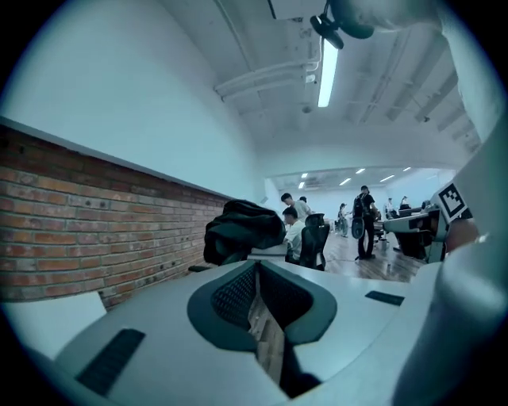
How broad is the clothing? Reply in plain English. Around 321 millimeters, I'd say.
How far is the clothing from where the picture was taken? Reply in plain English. Roughly 446 millimeters.
